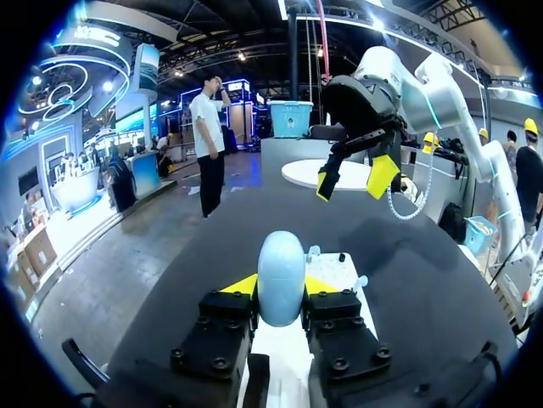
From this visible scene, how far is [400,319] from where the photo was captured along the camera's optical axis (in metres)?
0.167

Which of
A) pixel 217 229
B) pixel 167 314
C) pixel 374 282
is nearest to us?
pixel 167 314

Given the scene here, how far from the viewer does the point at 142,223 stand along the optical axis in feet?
5.745

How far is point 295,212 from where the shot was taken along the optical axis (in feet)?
1.585

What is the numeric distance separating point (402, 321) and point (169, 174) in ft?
15.407

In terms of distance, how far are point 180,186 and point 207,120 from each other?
2.043m

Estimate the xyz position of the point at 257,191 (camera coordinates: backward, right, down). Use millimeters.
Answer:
(-636, -79, -59)

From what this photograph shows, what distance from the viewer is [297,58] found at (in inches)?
85.54

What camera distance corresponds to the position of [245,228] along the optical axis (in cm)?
41.3

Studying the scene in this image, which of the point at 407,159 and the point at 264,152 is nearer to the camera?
the point at 264,152

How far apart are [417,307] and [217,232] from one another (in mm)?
423

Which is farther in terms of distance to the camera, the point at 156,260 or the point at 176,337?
the point at 156,260

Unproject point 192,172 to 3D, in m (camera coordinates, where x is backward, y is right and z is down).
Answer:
(-3.862, -2.096, -0.861)

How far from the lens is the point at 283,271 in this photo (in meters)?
0.071

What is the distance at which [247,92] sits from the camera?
15.838ft

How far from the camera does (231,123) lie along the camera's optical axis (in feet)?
16.199

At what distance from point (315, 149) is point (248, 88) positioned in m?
5.083

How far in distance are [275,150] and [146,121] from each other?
9.114 ft

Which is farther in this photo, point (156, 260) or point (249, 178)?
point (249, 178)

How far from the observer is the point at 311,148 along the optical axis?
50.34 inches

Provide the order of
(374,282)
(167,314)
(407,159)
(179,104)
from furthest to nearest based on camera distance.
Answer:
(179,104), (407,159), (374,282), (167,314)

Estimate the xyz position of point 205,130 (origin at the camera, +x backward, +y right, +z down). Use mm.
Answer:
(-1350, -640, -671)

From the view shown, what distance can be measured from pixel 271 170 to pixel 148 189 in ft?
7.800
